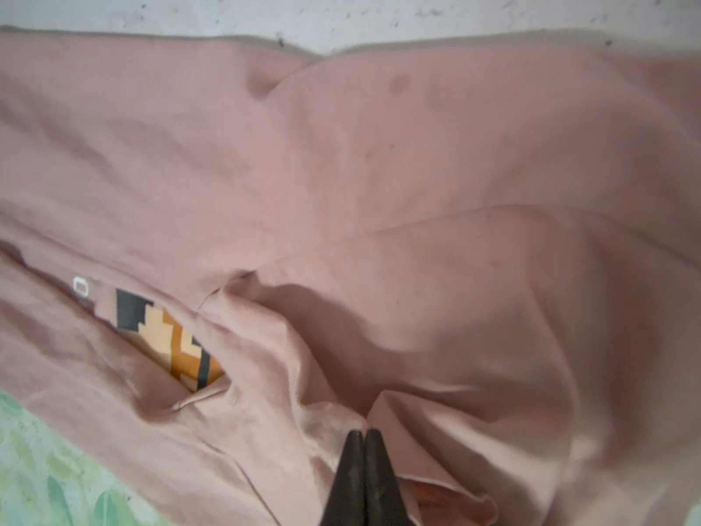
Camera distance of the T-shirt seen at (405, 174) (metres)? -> Around 0.111 metres.
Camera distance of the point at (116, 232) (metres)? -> Around 0.157 metres.
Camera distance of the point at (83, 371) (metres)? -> Around 0.179 metres.
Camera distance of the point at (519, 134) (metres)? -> Around 0.102 metres.
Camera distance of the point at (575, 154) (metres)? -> Around 0.098 metres.
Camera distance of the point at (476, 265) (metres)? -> Around 0.107 metres.
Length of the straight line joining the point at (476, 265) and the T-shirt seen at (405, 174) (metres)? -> Around 0.042 metres.
